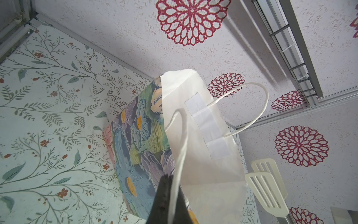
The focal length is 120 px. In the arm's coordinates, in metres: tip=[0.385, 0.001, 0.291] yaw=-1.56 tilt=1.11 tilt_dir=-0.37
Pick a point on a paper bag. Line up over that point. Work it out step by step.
Paper bag: at (135, 147)
Where the gripper would land: (92, 186)
Error right in the picture ≈ 0.017 m
Error up in the picture ≈ 0.051 m
Picture right, in the arm's axes = (cos(yaw), sin(yaw)) = (cos(-1.56), sin(-1.56)) = (0.011, -1.000)
Picture up, in the arm's axes = (-sin(yaw), cos(yaw)) = (1.000, 0.011)
Move = error right × picture right + error up × picture up = 0.017 × (0.011, -1.000) + 0.051 × (1.000, 0.011) = (0.051, -0.016) m
New position = tip + move = (0.385, 0.001) + (0.051, -0.016) = (0.436, -0.015) m
Distance to move = √(0.051² + (-0.016)²) = 0.053 m
Already lined up (within 0.02 m)? 0.053 ≥ 0.02, so no
